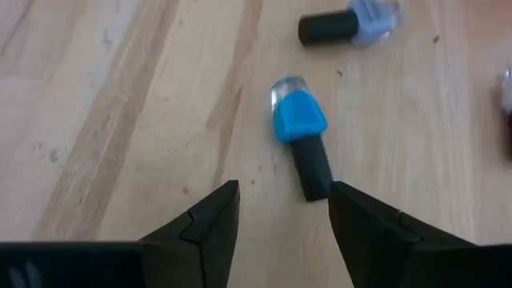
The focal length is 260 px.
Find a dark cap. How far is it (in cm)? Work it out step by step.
Location: (311, 173)
Edges: (304, 138), (322, 199)
Size in the image = √((322 - 304)² + (199 - 138)²) = 64 px
True size ≈ 3.1 cm
Distance = focal length · true size / size in the image = 260 · 3.1 / 64 = 12.6 cm
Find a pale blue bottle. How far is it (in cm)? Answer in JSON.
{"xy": [351, 23], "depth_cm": 14.6}
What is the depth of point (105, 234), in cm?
11.3
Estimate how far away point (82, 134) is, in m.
0.123
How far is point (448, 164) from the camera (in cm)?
14.4
